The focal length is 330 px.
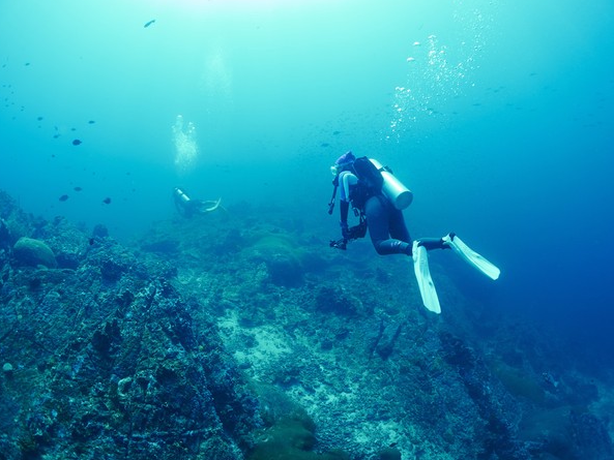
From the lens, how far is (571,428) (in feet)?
37.0

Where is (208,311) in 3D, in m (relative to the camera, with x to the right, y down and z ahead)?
(-4.16, 3.50, 14.18)

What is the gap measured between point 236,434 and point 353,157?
670 centimetres

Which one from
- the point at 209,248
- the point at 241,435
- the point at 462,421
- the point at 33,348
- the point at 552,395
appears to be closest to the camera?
the point at 241,435

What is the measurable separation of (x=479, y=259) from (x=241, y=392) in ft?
19.3

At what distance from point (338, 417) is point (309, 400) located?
1050 mm

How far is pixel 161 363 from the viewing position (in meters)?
5.54

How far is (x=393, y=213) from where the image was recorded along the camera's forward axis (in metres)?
7.66

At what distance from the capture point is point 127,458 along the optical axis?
14.9 feet

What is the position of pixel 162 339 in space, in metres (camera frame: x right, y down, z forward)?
(-2.63, 2.01, 6.09)

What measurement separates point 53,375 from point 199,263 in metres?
14.8

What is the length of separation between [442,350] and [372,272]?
29.6 feet

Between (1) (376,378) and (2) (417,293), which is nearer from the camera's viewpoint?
(1) (376,378)

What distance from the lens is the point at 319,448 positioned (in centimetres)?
785

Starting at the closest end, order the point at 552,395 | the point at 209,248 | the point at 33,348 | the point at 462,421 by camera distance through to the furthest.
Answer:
1. the point at 33,348
2. the point at 462,421
3. the point at 552,395
4. the point at 209,248

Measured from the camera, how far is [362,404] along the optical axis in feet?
33.3

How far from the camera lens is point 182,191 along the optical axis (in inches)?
1293

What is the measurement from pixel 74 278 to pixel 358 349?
422 inches

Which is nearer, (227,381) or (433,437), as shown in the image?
(227,381)

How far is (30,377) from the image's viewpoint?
25.1ft

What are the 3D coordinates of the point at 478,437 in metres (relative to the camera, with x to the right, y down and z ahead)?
(5.19, 6.27, 9.72)

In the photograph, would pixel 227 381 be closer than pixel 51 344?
Yes

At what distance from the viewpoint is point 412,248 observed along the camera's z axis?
21.8ft
